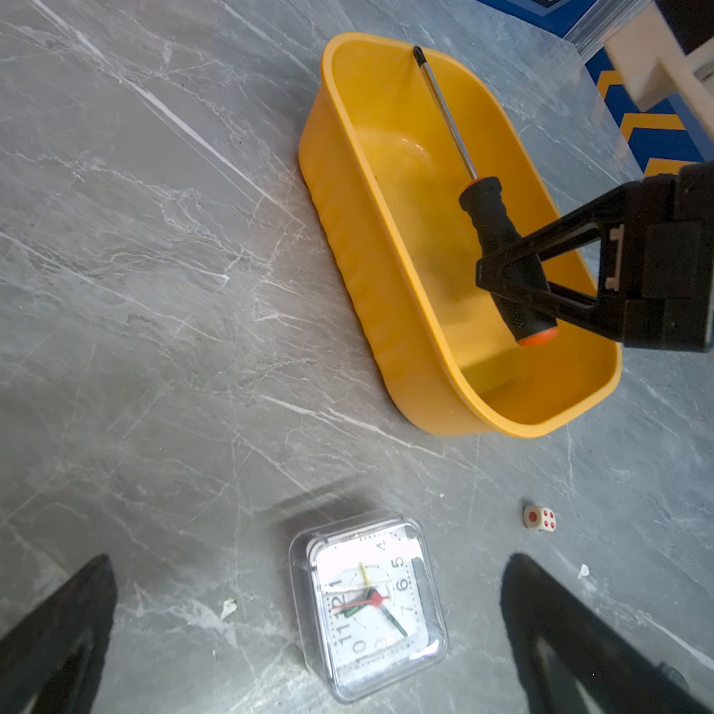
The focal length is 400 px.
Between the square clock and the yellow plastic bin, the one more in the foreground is the square clock.
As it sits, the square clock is 32mm tall.
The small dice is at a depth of 259mm.
